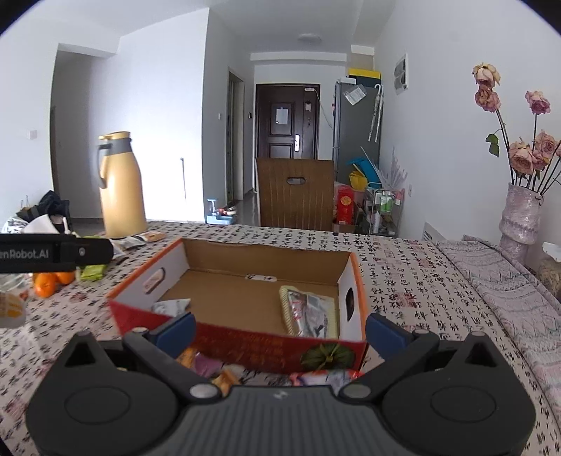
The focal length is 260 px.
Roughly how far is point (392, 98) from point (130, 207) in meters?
2.597

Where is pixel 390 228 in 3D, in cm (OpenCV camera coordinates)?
(92.1, -21.2, 206.8)

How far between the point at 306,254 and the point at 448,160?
123.7 centimetres

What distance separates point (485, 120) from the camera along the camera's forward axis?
0.752 meters

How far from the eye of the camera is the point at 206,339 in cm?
27.5

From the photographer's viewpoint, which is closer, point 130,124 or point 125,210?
point 125,210

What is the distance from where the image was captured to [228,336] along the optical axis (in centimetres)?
26.6

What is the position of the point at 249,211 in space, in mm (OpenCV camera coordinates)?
(-452, -595, 3664)

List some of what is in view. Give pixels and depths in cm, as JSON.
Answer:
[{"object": "yellow-edged snack packet", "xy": [308, 312], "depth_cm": 36.6}]

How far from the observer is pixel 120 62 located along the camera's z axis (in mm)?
2199

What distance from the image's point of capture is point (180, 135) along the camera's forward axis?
2.574 metres

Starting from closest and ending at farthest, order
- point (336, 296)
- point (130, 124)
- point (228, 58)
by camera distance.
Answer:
point (336, 296), point (130, 124), point (228, 58)

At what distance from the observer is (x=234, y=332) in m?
0.262

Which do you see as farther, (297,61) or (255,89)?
(255,89)

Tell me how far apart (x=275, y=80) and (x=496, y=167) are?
447.2 centimetres

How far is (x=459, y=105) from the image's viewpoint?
95.4 centimetres

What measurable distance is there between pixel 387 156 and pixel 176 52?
2.678 m

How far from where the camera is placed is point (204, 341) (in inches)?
10.90
